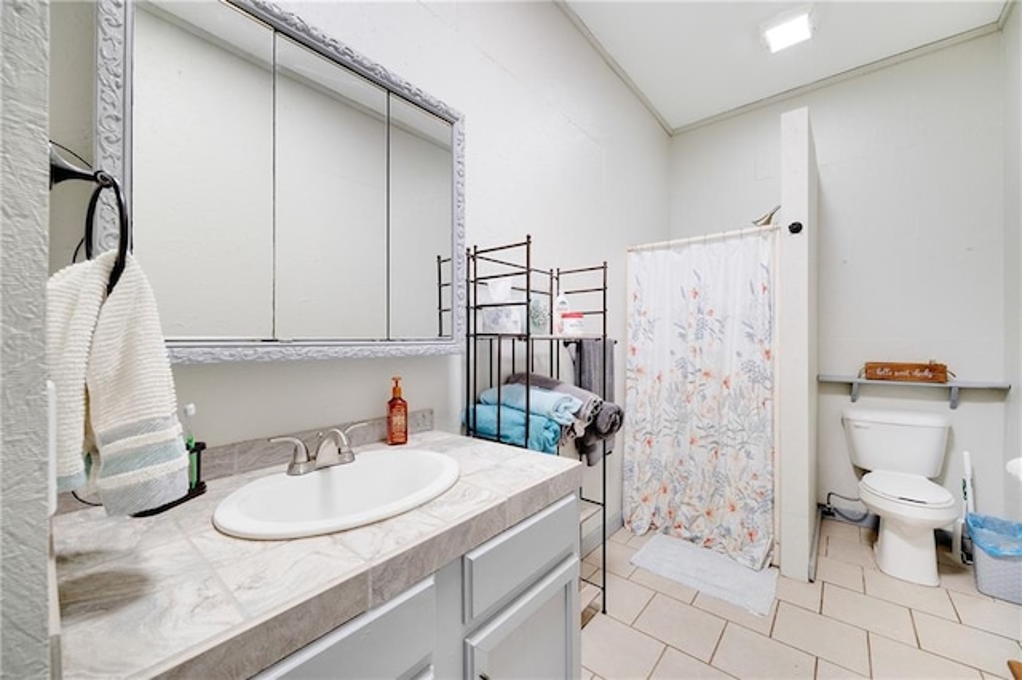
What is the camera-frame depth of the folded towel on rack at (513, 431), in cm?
143.8
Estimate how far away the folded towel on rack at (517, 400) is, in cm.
147.0
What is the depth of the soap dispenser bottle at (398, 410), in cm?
124.2
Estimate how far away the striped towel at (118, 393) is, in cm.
49.8
